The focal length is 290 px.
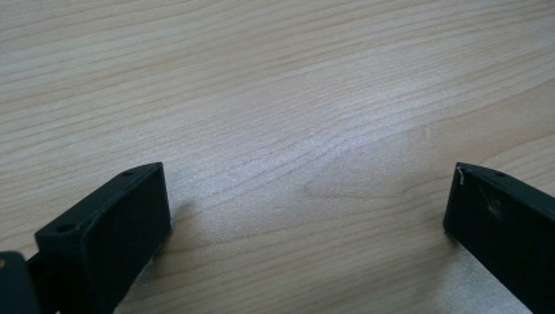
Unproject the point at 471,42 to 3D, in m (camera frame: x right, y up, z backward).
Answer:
(0.093, 0.055, -0.135)

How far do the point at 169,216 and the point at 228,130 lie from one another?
3.9 cm

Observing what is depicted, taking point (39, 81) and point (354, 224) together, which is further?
point (39, 81)

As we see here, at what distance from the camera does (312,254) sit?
93 mm

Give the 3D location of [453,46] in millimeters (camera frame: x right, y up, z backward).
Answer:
(83, 53, -134)

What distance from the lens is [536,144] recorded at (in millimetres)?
111

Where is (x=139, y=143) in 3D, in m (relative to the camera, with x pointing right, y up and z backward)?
(-0.054, 0.006, -0.110)

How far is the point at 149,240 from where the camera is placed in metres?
0.07

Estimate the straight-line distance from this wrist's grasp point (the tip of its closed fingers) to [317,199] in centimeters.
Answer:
1.5

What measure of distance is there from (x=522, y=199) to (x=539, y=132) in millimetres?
74

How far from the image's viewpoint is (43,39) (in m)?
0.13

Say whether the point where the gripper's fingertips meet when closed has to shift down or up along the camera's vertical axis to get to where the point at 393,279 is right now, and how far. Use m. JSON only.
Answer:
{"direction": "down", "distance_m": 0.031}

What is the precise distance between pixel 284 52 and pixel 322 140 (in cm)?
4.8

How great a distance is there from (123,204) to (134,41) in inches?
3.99

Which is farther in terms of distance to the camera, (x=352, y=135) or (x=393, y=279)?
(x=352, y=135)

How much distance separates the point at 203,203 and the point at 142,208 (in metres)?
0.03

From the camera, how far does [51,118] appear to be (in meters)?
0.12

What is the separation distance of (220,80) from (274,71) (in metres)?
0.02

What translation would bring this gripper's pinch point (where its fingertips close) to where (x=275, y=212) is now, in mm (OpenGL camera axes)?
(-10, -12, 14)

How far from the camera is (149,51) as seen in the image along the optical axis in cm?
13.1

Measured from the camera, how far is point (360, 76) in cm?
12.5

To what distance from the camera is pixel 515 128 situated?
114 mm

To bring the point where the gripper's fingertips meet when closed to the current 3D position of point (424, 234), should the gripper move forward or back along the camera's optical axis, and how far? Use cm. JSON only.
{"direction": "back", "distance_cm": 1.7}

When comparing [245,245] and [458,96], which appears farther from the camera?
[458,96]

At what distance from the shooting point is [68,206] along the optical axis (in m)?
0.10
